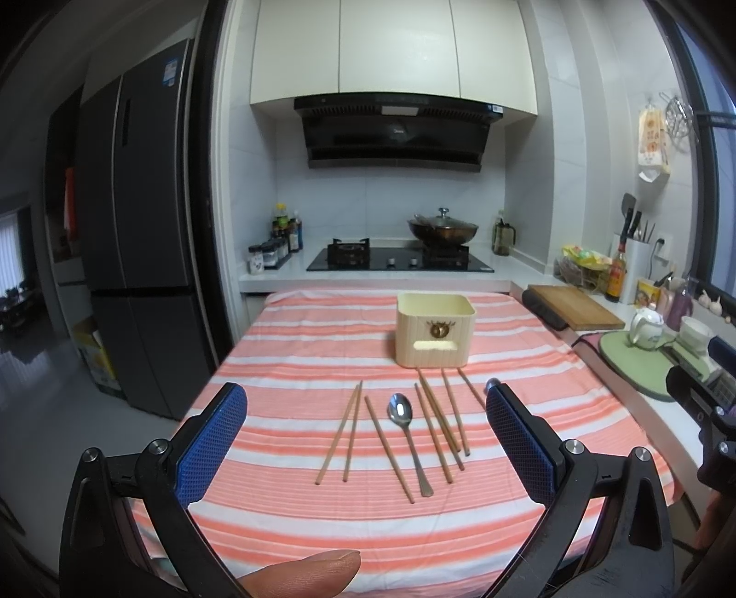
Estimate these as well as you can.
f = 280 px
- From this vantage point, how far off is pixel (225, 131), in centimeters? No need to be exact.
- 76 centimeters
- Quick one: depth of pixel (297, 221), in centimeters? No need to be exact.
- 139 centimeters
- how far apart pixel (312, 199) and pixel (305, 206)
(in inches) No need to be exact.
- 2 inches
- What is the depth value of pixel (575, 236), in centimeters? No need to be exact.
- 97 centimeters
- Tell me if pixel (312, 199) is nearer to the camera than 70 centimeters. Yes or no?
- no
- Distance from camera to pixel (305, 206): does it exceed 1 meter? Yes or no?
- yes
